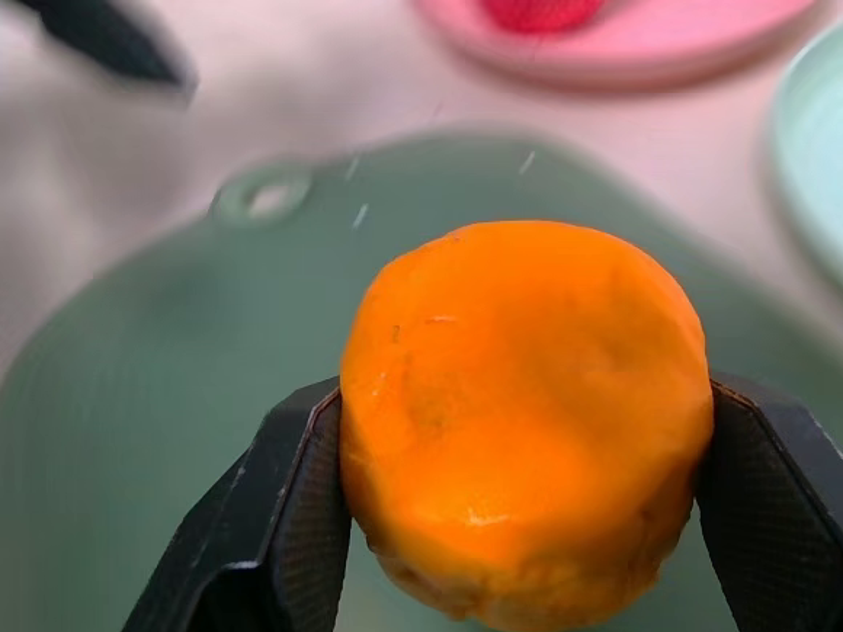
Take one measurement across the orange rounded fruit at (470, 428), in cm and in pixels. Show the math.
Actual size ≈ 5.0 cm
Endpoints: (340, 428), (711, 428)
Size in the image = 711 − 340 = 371 px
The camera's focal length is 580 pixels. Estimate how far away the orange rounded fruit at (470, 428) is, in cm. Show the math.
Distance from the camera = focal length × actual size / size in the image = 580 × 5.0 / 371 = 7.8 cm
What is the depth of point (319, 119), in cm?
23.1
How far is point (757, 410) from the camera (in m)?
0.07
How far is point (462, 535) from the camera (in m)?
0.07
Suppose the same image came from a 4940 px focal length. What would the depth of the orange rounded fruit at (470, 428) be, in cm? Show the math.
Distance from the camera = focal length × actual size / size in the image = 4940 × 5.0 / 371 = 66.6 cm
